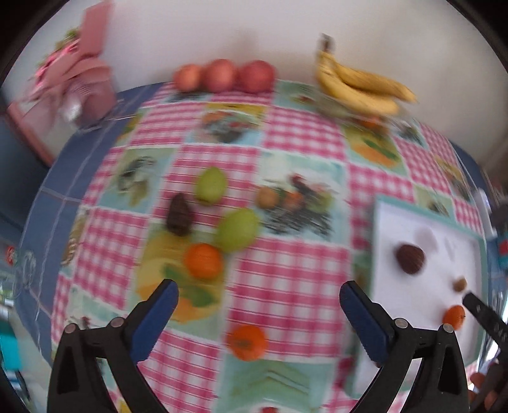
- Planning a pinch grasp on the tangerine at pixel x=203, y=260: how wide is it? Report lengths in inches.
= 1.5
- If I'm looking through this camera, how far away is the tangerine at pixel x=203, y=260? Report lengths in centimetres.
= 17.5
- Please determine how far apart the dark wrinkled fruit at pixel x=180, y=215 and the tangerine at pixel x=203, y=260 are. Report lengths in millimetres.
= 53
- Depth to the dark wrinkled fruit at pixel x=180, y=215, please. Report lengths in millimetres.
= 190
